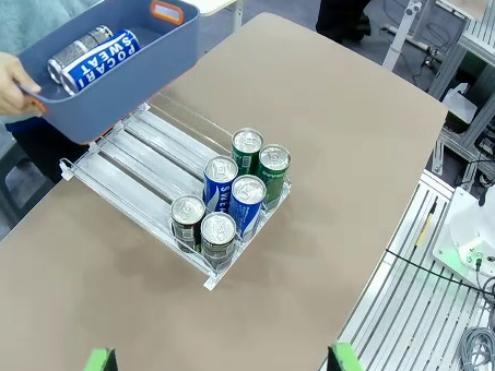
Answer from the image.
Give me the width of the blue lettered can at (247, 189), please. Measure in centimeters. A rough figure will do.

5 cm

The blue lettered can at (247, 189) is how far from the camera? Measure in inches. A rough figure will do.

23 in

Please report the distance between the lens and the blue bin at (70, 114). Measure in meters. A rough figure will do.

0.54 m

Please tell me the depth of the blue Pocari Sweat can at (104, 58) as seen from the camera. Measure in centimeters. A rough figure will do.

60 cm

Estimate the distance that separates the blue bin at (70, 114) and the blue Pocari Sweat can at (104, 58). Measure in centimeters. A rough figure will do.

14 cm

